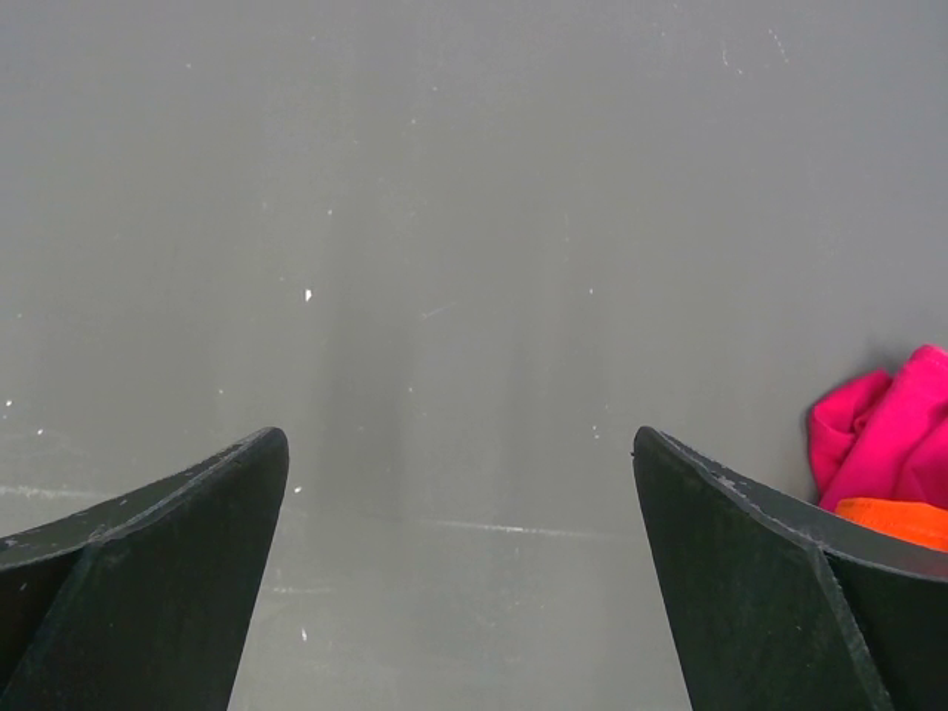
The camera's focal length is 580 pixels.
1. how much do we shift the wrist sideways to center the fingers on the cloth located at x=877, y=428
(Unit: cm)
Right: 24.4 cm.
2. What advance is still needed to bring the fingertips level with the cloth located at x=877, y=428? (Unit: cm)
10.7 cm.
